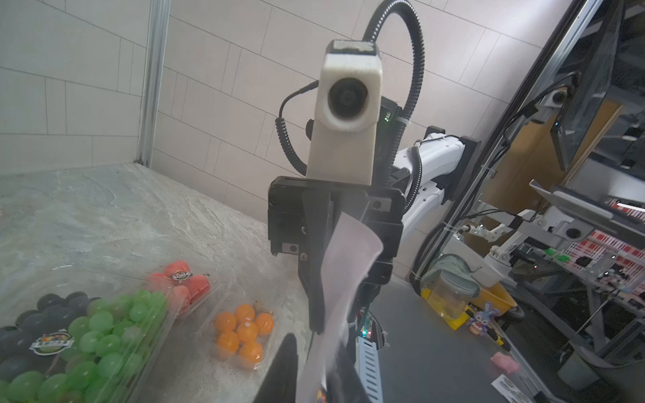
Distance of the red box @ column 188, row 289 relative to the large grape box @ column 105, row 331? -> 4.8 inches.
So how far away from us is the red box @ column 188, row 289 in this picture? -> 13.6 inches.
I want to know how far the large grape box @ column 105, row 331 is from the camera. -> 8.9 inches.
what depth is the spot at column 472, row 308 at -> 25.0 inches.
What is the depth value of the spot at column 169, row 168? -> 30.9 inches.
